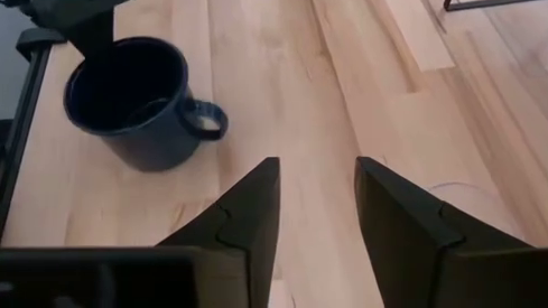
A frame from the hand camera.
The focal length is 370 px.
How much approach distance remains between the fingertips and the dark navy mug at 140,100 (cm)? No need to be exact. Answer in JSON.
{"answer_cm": 25}
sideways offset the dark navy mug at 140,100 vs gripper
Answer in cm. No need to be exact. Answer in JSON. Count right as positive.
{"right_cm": -16}
